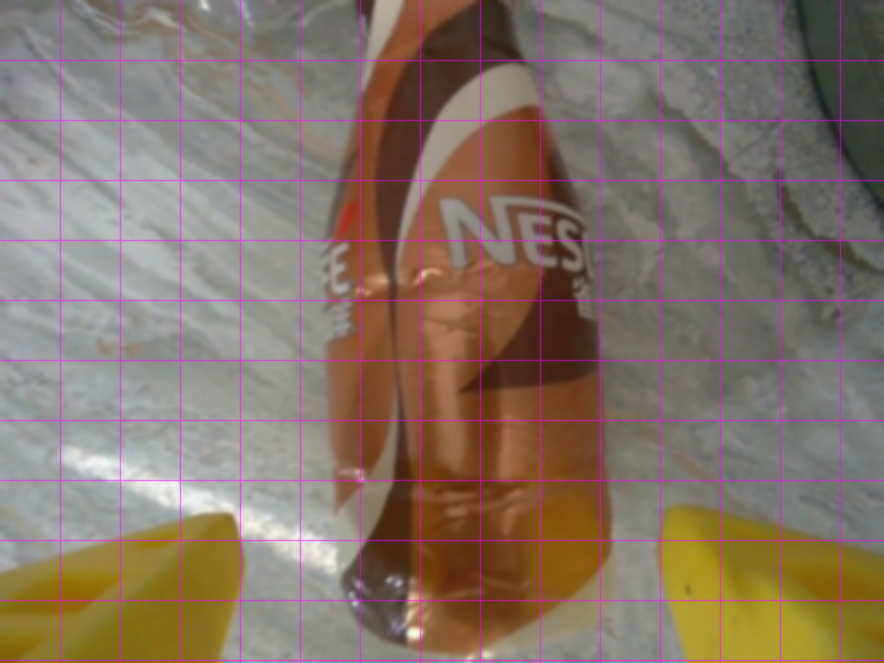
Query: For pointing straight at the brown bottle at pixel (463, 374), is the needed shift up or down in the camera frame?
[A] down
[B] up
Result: B
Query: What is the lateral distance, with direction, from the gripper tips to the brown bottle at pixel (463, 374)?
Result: 2 mm to the right
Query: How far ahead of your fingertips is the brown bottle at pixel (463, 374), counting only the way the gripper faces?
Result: 6 mm
